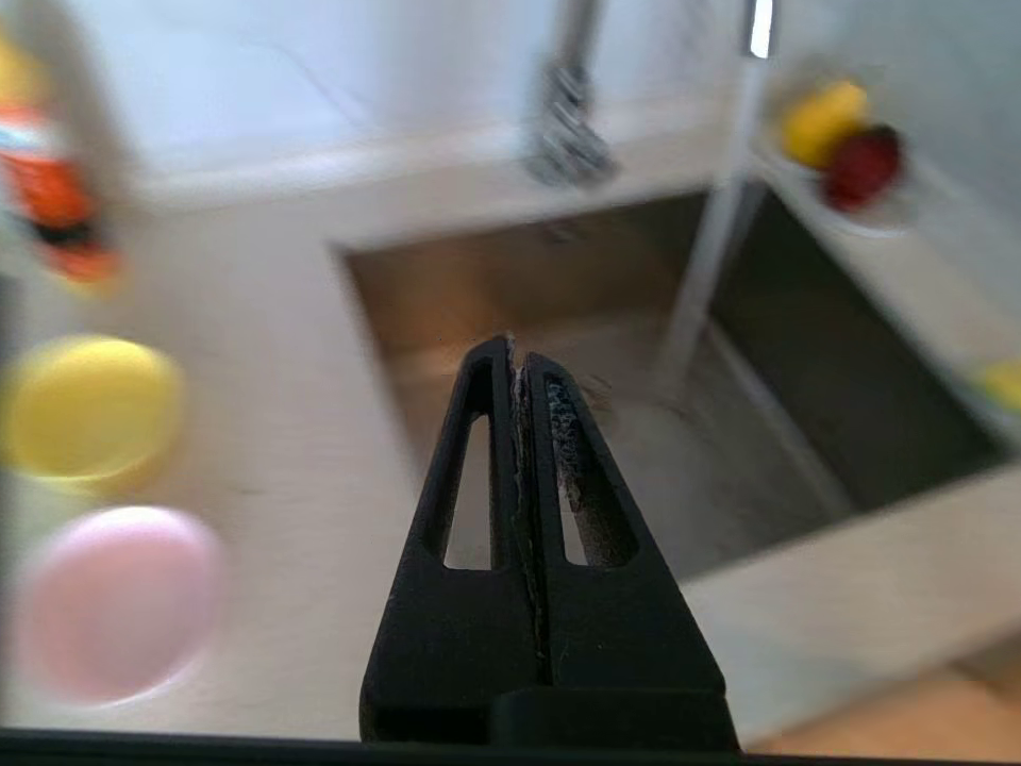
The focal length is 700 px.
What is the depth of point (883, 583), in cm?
49.5
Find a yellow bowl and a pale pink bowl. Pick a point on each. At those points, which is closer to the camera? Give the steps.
Yellow bowl: pixel (80, 408), depth ≈ 53.6 cm
Pale pink bowl: pixel (122, 592), depth ≈ 46.5 cm
Comparison: 46.5 < 53.6
Closer to the camera: pale pink bowl
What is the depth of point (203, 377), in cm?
57.4
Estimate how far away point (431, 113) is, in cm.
70.9
